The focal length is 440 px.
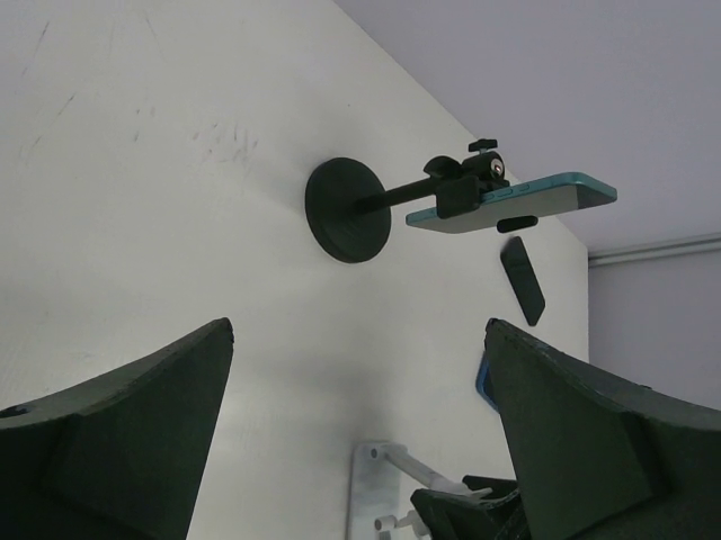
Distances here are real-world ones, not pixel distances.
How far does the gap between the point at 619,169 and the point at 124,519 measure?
813 millimetres

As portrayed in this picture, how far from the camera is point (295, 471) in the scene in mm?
392

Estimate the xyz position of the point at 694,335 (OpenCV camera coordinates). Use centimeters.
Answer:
(63.6, 11.3, 84.0)

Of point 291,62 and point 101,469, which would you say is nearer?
point 101,469

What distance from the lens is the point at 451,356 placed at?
572 mm

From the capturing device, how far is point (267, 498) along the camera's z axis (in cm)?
36.9

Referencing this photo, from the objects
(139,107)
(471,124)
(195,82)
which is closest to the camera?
(139,107)

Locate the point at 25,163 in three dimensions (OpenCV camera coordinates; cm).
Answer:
(-21.7, -7.3, 28.0)

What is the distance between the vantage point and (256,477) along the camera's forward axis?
36.4 cm

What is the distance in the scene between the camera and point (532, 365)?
10.7 centimetres

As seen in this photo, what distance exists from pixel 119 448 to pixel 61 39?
339 millimetres

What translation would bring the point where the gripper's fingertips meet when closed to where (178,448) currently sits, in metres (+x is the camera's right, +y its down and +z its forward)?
(-0.043, 0.024, -0.044)

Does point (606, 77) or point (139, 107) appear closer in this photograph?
point (139, 107)

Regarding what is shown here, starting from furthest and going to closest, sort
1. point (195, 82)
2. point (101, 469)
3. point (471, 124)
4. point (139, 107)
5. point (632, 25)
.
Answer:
point (471, 124)
point (632, 25)
point (195, 82)
point (139, 107)
point (101, 469)

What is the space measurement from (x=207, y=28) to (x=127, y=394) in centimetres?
39.4

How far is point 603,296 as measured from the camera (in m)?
0.98

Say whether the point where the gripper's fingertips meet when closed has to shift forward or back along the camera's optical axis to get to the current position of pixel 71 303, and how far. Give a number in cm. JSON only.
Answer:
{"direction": "forward", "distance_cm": 13.9}

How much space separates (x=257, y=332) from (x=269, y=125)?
19.4cm

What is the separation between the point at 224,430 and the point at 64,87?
0.28 meters

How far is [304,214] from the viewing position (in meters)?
0.43

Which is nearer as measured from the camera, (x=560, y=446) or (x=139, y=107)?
(x=560, y=446)

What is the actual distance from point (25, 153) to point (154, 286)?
11.6cm

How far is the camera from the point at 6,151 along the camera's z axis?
0.27 metres

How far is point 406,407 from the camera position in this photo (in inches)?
19.75

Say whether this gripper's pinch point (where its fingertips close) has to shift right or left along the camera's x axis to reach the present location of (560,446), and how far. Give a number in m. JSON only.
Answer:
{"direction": "right", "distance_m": 0.043}

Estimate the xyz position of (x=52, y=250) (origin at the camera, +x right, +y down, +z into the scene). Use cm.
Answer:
(-20.3, -1.7, 28.5)

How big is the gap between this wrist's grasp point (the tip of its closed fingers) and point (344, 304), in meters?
0.31
